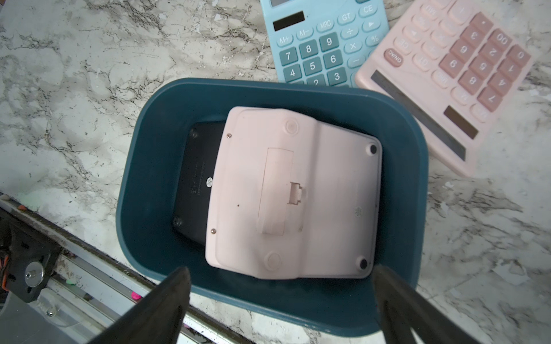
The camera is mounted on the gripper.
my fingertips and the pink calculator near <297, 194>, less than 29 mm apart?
No
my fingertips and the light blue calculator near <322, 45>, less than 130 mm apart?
No
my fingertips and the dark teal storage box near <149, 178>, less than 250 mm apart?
Yes
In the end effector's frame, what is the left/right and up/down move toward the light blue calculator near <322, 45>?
45 mm right, 108 mm up
